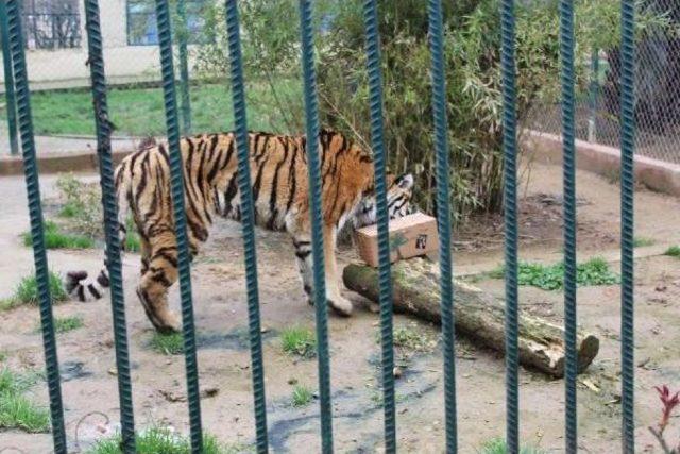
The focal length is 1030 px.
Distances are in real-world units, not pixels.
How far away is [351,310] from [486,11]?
10.8 feet

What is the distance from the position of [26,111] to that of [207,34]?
7.07 m

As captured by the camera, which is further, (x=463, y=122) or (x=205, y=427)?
(x=463, y=122)

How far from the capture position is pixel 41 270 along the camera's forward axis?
9.74ft

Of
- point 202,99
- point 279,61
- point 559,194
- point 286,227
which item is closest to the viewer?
point 286,227

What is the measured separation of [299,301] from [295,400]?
2006 mm

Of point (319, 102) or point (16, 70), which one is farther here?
point (319, 102)

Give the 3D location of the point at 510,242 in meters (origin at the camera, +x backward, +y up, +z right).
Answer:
(-3.23, -0.05, 0.53)

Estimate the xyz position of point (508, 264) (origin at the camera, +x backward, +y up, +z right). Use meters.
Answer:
(-3.25, -0.12, 0.53)

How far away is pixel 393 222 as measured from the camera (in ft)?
23.0

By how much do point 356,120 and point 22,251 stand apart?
3.11 m

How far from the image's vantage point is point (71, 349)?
6.35m

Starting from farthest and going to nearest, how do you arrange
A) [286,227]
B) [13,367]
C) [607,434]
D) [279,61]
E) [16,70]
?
[279,61], [286,227], [13,367], [607,434], [16,70]

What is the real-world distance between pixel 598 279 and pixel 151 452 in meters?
4.21

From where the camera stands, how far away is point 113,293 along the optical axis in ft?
9.92

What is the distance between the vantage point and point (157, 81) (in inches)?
805

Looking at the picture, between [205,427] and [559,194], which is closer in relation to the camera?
[205,427]

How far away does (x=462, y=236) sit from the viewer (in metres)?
9.55

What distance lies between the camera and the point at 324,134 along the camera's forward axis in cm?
745

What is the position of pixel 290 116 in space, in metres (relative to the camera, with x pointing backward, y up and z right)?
(-9.88, 1.06, -0.47)

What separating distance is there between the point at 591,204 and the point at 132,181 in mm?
5818

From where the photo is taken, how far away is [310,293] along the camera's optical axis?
7.23 m

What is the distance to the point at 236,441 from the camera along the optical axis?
194 inches
